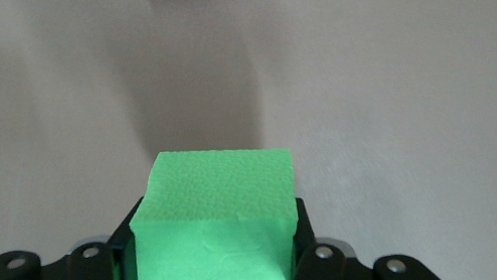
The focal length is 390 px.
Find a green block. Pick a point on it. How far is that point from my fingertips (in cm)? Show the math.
Where the fingertips would meet: at (220, 231), depth ≈ 16.4 cm
Green block: at (213, 225), depth ≈ 12.3 cm
Ahead = object depth − fingertip depth = 12.3 − 16.4 = -4.1 cm
Right of the fingertips ≈ 0.1 cm
Down from the fingertips ≈ -1.8 cm
Straight-line distance = √(ahead² + right² + down²) = √((-4.1)² + 0.1² + (-1.8)²) = 4.5 cm
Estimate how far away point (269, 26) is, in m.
0.22
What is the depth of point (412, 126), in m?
0.23
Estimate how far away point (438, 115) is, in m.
0.23
